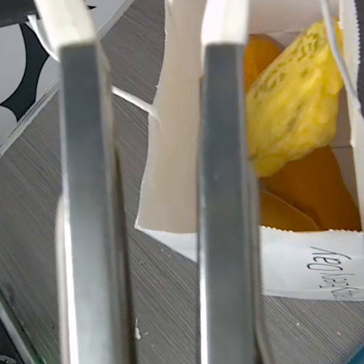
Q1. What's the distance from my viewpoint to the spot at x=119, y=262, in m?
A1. Somewhere near 0.071 meters.

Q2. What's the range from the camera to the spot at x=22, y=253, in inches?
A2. About 23.4 inches from the camera.

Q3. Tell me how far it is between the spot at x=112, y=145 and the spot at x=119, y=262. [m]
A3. 0.017 meters or so.

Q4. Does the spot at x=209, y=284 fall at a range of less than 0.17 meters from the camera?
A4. Yes.

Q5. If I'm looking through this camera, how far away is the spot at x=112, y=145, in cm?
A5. Depth: 7.2 centimeters.

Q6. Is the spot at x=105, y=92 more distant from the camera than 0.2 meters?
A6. No.

